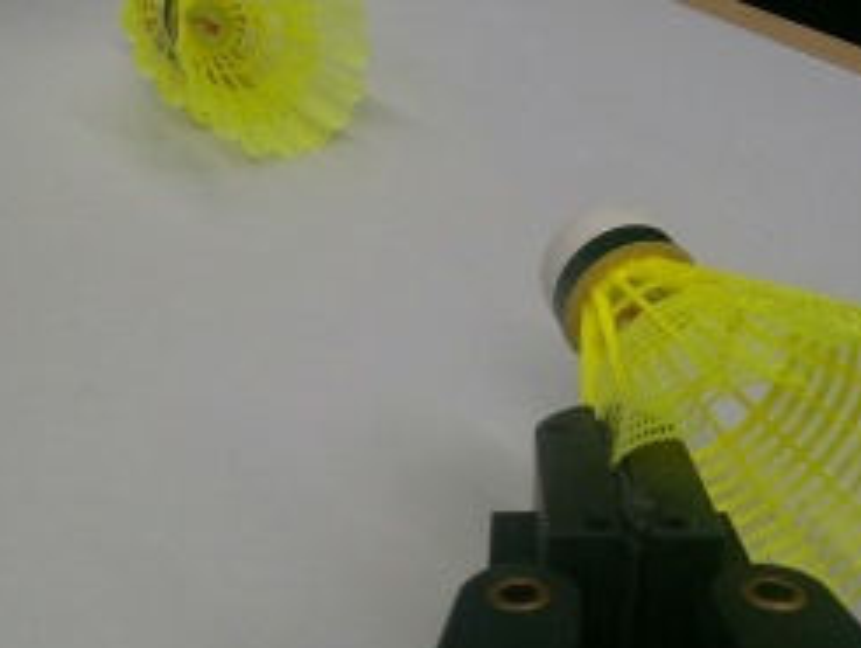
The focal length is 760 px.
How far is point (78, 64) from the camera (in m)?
0.29
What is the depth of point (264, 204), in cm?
23.9
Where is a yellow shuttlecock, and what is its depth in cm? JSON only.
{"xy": [253, 61], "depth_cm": 25.9}
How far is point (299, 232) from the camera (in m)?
0.23
